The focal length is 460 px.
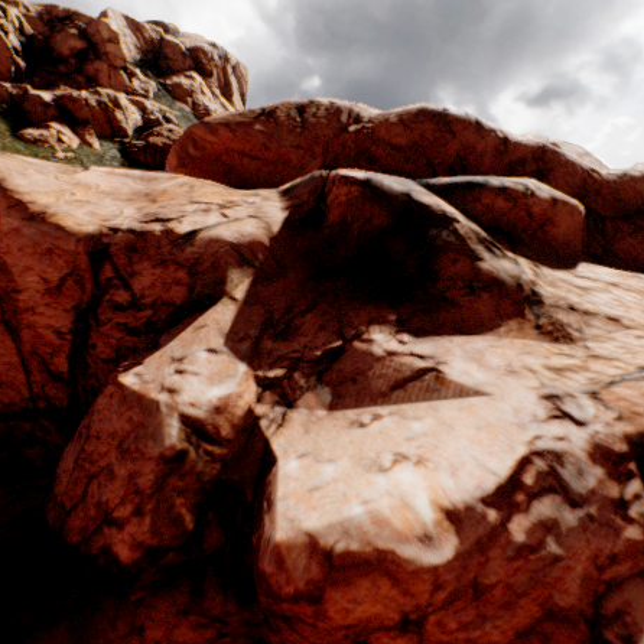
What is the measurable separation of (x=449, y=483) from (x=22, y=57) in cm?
7510

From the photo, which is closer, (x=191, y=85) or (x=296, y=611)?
(x=296, y=611)

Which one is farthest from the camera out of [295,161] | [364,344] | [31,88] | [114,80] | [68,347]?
[114,80]

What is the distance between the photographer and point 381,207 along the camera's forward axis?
616 inches

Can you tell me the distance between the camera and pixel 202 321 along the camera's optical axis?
13418mm

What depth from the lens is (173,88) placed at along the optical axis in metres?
73.4

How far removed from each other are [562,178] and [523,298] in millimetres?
9932

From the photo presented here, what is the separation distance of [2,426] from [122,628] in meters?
9.79

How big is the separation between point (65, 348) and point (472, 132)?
18167 millimetres

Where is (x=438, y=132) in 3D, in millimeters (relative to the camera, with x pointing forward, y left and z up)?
(20112, -5364, 8772)

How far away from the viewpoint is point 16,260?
1529cm

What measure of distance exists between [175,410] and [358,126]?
1731 centimetres

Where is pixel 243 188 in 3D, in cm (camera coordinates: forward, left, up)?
(2170, 364, 635)

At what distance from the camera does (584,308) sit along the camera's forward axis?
13311 millimetres

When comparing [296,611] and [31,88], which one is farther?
[31,88]

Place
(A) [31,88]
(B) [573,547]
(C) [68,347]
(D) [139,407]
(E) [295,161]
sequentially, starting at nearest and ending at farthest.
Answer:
1. (B) [573,547]
2. (D) [139,407]
3. (C) [68,347]
4. (E) [295,161]
5. (A) [31,88]

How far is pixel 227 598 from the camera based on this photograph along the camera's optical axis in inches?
382

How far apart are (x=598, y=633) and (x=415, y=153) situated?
18.3 m

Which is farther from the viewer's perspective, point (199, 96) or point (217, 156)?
point (199, 96)

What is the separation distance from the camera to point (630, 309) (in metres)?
13.7

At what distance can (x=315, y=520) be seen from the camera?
8.15 metres

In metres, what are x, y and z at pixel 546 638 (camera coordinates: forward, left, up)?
(7.48, -3.57, -4.96)

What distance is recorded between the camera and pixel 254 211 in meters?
17.4
